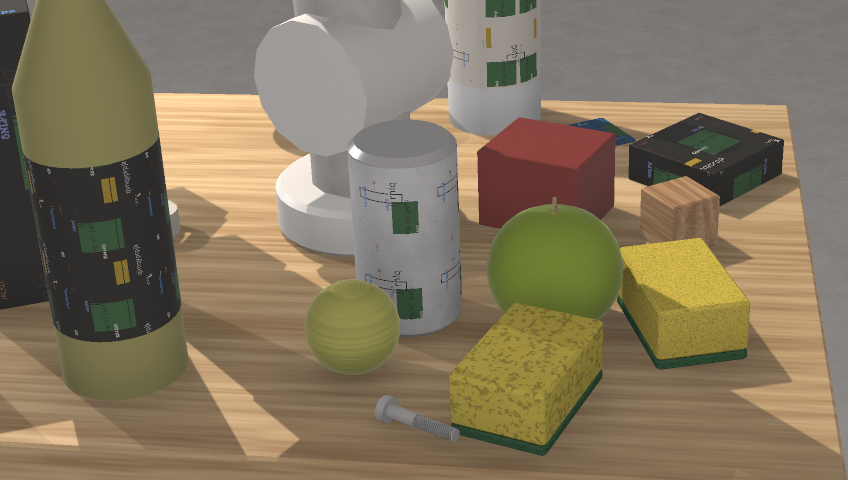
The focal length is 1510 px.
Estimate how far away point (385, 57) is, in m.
0.98
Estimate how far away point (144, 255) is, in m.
0.85
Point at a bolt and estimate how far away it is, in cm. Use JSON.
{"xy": [416, 420], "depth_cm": 83.7}
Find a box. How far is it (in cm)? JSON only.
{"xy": [708, 156], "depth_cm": 108.9}
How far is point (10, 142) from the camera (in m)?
0.94
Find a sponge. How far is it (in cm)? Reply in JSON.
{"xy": [683, 304], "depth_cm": 88.0}
